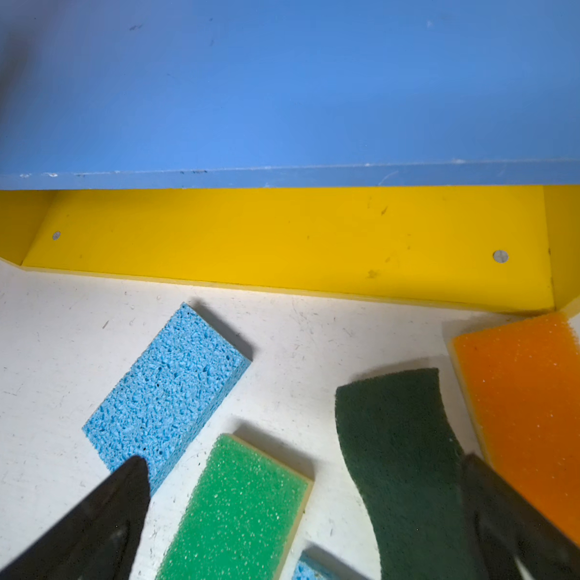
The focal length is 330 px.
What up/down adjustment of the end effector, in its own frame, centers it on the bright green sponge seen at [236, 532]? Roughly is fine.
down by 0.13 m
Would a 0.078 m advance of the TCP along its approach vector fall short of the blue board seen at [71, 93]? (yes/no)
yes
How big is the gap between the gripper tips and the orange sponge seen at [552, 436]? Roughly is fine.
0.17 m
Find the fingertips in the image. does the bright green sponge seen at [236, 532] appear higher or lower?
lower
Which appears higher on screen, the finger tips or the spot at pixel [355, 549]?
the finger tips
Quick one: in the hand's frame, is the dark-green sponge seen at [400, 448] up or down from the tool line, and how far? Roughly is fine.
down by 0.08 m
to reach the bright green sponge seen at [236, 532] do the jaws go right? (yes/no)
no
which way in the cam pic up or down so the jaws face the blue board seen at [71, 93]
up
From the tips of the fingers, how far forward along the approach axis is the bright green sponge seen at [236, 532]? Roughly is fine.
0.05 m
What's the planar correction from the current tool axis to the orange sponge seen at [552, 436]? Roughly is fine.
right by 0.14 m and down by 0.06 m
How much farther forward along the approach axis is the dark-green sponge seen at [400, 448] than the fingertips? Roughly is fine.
0.07 m
